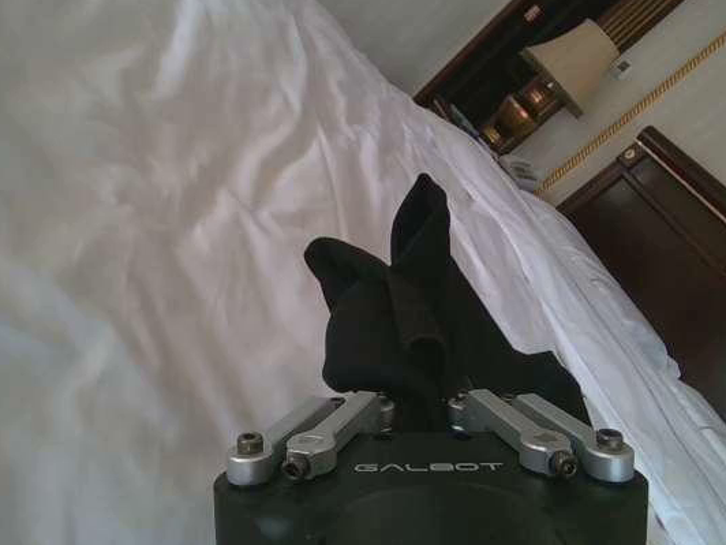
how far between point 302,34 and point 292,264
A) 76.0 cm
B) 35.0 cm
A) 76.0 cm
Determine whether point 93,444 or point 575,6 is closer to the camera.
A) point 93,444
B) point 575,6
A) point 93,444
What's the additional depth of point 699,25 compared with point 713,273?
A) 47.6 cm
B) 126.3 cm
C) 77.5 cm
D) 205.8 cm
A) 47.6 cm
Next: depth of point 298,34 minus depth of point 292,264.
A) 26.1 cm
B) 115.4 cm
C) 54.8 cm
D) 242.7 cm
C) 54.8 cm
